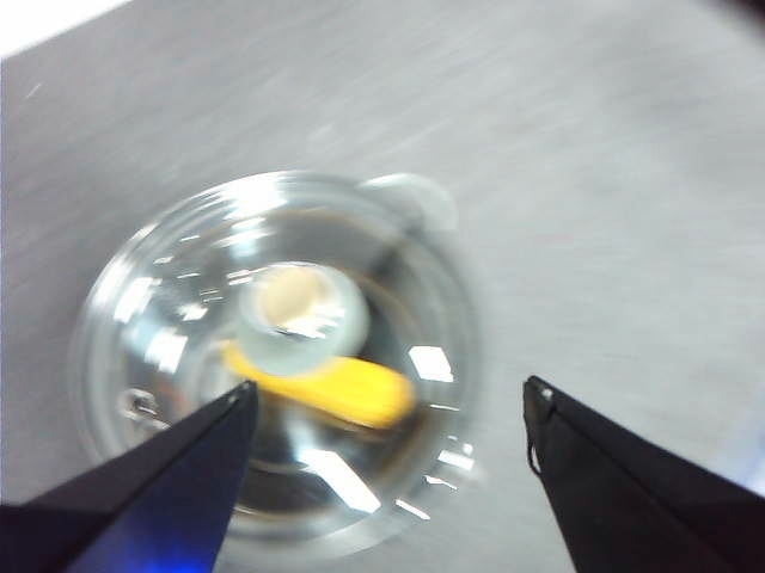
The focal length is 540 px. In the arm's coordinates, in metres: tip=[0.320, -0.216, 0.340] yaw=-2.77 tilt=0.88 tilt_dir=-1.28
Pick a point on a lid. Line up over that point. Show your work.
Lid: at (275, 358)
Spot straight below the gripper: (360, 509)
Offset right in the picture ≈ -0.050 m
Offset up in the picture ≈ 0.072 m
Picture right, in the arm's axes = (cos(yaw), sin(yaw)) = (cos(-2.77), sin(-2.77)) = (-0.932, -0.363)
Picture up, in the arm's axes = (-sin(yaw), cos(yaw)) = (0.363, -0.932)
Move = offset right · picture right + offset up · picture up = -0.050 · (-0.932, -0.363) + 0.072 · (0.363, -0.932) = (0.073, -0.049) m
New position = tip + move = (0.320, -0.216) + (0.073, -0.049) = (0.393, -0.265) m
Distance to move = √(0.073² + (-0.049)²) = 0.088 m
Already lined up (within 0.02 m)? 0.088 ≥ 0.02, so no
